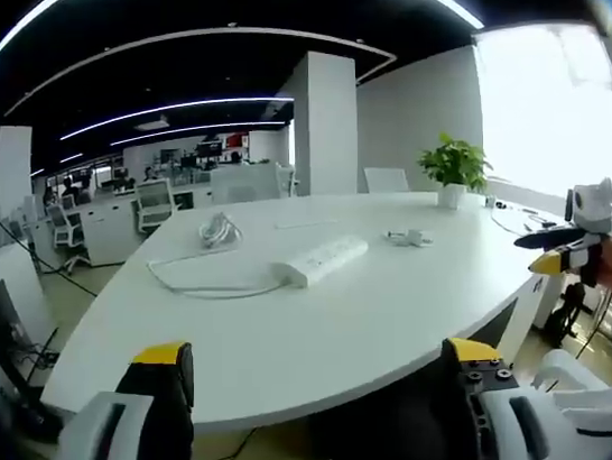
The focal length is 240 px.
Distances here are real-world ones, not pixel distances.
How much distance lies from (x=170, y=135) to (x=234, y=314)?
5683 mm

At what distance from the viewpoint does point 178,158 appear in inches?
181.66

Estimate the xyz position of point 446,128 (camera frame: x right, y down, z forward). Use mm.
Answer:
(1625, -1194, 2220)

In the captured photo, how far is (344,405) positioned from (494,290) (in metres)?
0.322

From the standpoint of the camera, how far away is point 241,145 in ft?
16.190

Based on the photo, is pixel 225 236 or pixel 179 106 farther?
pixel 179 106

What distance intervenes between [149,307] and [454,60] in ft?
10.674

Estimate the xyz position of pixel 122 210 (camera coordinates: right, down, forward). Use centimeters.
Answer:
(-210.4, -23.5, 211.0)

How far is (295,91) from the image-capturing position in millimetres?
3079

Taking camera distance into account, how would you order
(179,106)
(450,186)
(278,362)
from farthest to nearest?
1. (179,106)
2. (450,186)
3. (278,362)

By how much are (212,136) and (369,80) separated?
3.508 metres

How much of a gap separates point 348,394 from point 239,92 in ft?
16.491

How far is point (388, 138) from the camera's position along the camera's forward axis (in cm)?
319.7

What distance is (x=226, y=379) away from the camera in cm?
19.7

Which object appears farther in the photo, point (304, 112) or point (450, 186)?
point (304, 112)

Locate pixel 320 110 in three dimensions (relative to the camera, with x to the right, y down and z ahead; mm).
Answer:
(169, -1521, 2744)

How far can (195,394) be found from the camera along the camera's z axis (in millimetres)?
173

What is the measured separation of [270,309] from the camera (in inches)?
12.77

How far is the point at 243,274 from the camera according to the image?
0.436m

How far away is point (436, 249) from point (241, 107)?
544.9 centimetres

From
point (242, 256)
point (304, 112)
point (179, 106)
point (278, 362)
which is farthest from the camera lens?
point (179, 106)

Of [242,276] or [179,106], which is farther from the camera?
[179,106]

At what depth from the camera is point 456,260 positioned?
0.437 meters
